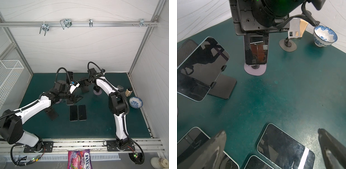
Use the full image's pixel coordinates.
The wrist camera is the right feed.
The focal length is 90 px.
Is the flat phone at pixel (186, 144) on the left or right of the gripper as seen in the photo?
Answer:
Left
How far does the arm still need to advance before the fingertips are even with the flat phone at pixel (186, 144), in cm? Round it. Write numbers in words.
Answer:
Seven centimetres
vertical gripper-frame offset to the flat phone at pixel (186, 144), in cm? Round it. Write numbers in words.
Answer:
Down: thirteen centimetres
